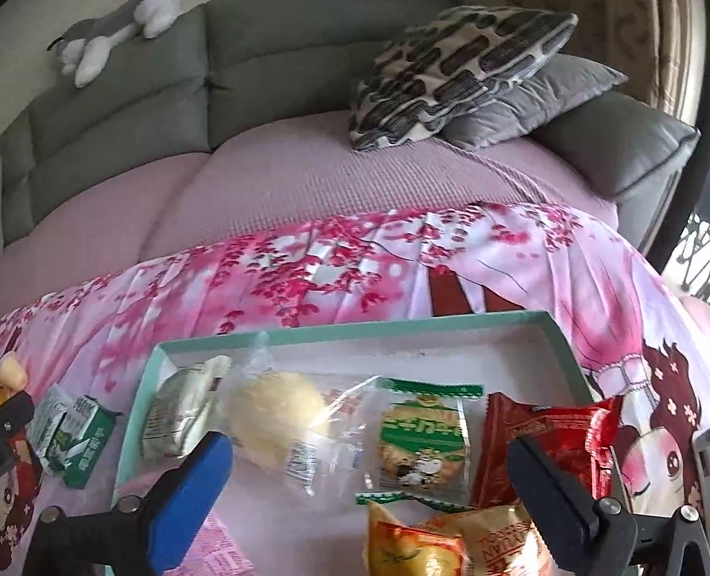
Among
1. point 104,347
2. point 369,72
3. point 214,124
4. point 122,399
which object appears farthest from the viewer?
point 214,124

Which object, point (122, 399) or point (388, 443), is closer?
point (388, 443)

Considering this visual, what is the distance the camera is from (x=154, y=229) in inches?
20.18

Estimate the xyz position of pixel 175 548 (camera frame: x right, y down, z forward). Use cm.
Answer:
(-4.6, 6.2, 5.3)

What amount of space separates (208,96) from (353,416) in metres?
0.972

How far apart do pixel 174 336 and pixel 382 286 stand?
18.6cm

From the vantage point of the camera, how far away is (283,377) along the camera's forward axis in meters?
0.171

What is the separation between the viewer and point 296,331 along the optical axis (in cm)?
21.4

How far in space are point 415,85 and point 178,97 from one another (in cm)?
71.6

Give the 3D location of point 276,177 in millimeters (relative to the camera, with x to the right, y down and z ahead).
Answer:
(-114, -165, 459)

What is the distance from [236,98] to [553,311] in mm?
885

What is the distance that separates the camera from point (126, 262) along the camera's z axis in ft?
1.423

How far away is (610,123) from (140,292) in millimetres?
751

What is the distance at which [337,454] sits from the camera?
0.486ft

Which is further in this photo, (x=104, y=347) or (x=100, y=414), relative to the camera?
(x=104, y=347)

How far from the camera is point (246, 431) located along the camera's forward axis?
0.154 m

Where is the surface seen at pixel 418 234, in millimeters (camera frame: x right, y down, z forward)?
(63, -55, 326)

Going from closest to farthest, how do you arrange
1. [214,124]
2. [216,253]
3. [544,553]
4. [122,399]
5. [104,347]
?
[544,553] → [122,399] → [104,347] → [216,253] → [214,124]

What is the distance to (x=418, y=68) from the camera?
42.0 cm

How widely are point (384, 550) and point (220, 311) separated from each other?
0.747 feet

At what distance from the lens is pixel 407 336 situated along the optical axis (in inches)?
8.51

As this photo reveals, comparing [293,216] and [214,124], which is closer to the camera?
[293,216]

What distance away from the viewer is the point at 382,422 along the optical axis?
16.5 centimetres
